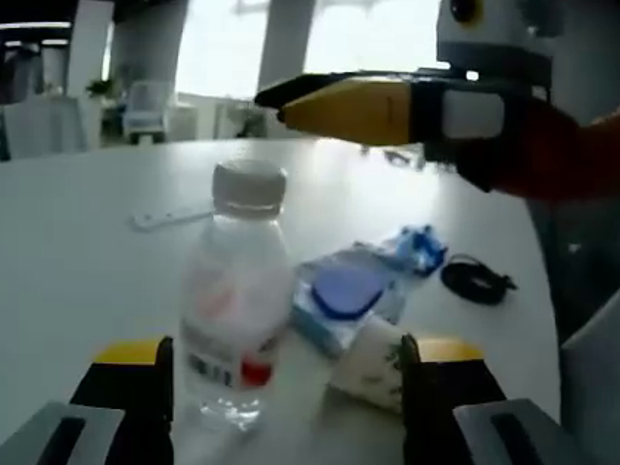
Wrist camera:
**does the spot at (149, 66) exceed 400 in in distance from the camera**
no

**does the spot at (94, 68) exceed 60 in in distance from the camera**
yes

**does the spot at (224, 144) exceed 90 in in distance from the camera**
no

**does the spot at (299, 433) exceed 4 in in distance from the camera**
yes

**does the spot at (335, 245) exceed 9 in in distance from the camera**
yes

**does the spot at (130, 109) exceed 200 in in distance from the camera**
no

